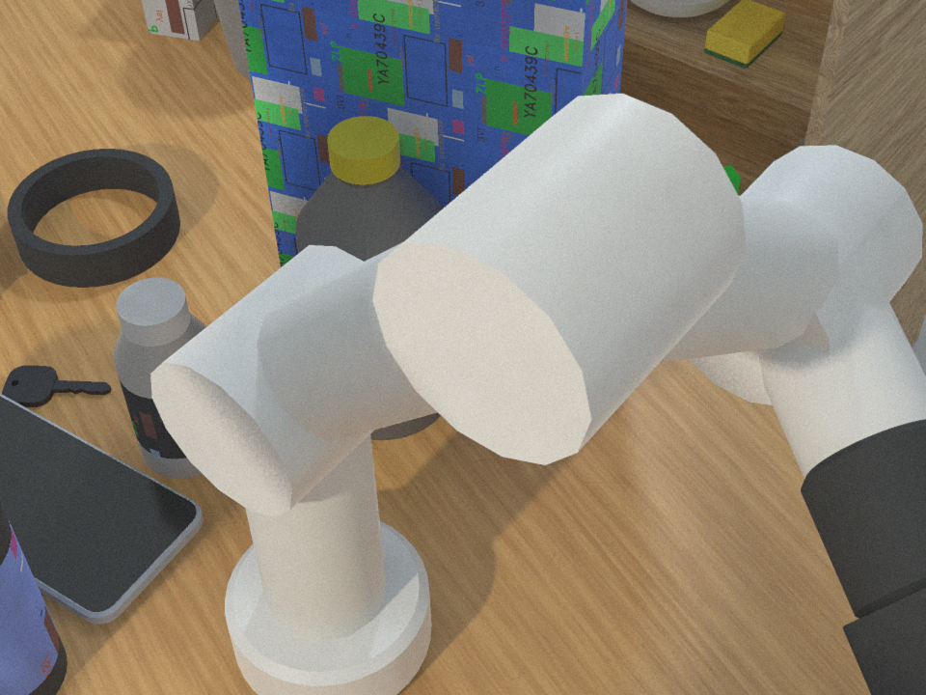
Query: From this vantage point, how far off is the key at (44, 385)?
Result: 68 cm
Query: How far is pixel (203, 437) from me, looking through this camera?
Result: 45 cm
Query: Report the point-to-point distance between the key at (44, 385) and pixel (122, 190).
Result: 16 cm
